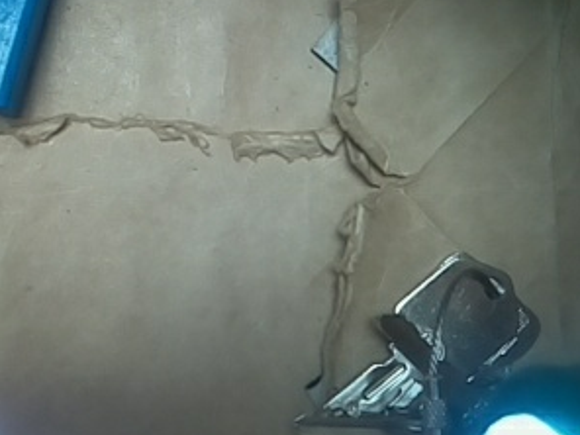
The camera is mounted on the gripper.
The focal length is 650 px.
the silver keys at pixel (x=432, y=361) z distance from camera: 15.3 cm
the spot at (x=96, y=28) distance from viewpoint: 13.6 cm
the spot at (x=302, y=290) range from camera: 14.9 cm
camera depth of the spot at (x=381, y=241): 15.2 cm
nearer of the spot at (x=531, y=287) and the spot at (x=95, y=398): the spot at (x=95, y=398)
distance from camera to the spot at (x=267, y=177): 14.6 cm
range to the spot at (x=44, y=400): 13.4 cm
dist the spot at (x=267, y=177) to the silver keys at pixel (x=432, y=361): 5.7 cm
